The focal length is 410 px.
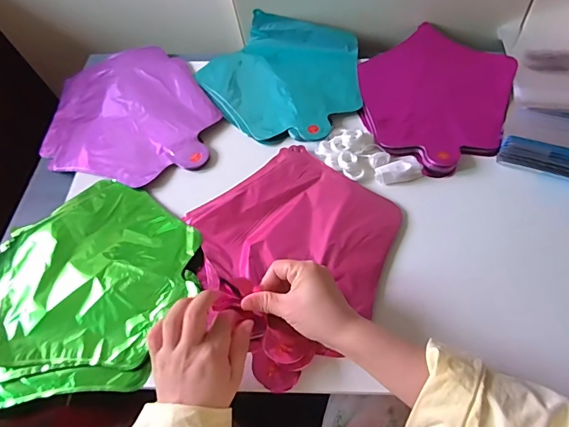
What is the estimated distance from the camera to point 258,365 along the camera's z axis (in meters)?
0.421

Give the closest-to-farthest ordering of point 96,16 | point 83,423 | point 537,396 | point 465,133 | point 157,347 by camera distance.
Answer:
point 537,396 → point 157,347 → point 465,133 → point 96,16 → point 83,423

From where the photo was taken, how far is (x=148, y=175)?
56.2cm

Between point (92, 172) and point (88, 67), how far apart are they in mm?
247

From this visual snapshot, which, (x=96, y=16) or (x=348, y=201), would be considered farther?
(x=96, y=16)

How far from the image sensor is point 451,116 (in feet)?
1.786

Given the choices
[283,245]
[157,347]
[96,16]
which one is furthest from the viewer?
[96,16]

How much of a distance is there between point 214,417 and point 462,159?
0.417 metres

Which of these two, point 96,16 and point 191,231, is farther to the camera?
point 96,16

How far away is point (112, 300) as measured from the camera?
1.564ft

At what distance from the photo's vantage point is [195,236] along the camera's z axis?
49.3cm

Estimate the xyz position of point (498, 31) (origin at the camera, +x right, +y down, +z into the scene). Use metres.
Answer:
(0.360, -0.306, 0.647)

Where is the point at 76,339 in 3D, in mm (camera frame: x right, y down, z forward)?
(-223, 136, 466)

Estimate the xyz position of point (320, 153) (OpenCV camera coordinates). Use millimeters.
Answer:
(49, -80, 537)

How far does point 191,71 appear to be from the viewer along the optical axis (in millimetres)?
665

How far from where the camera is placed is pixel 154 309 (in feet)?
1.511

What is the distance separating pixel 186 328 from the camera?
0.377m

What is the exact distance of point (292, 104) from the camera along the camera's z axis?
0.588m

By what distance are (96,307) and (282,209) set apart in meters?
0.235

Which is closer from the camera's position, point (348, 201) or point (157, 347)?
point (157, 347)

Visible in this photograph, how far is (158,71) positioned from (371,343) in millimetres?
533

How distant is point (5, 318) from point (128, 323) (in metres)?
0.141

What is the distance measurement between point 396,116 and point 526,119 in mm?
175
